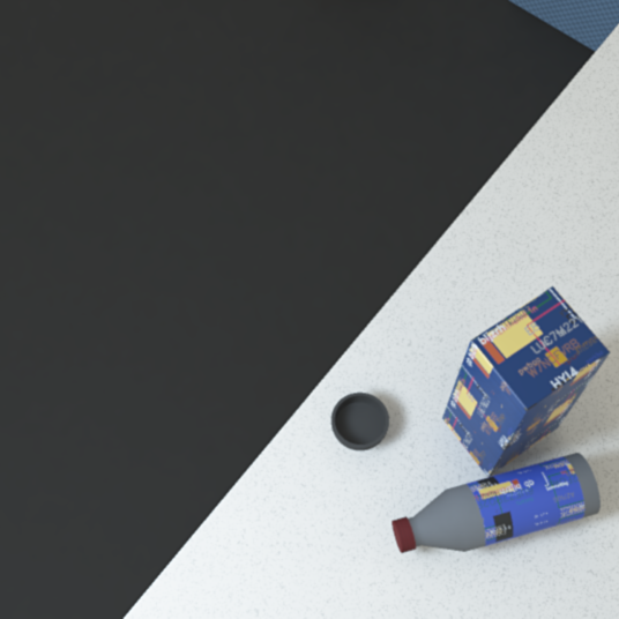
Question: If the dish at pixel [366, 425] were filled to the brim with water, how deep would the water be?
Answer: 1.5 cm

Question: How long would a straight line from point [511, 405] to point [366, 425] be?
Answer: 20.2 cm

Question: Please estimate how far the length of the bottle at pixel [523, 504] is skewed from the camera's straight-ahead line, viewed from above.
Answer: 74°

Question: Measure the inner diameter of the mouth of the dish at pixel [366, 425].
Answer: 4.8 cm

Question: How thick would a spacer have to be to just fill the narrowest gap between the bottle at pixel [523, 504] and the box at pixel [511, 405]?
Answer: 0.6 cm

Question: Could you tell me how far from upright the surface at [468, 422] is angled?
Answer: 0°

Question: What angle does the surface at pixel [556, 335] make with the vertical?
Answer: 90°

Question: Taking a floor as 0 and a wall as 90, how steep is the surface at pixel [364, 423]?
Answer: 0°

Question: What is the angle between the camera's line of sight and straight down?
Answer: 24°

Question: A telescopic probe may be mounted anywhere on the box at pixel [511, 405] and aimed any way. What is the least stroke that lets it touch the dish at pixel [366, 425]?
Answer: 5.2 cm

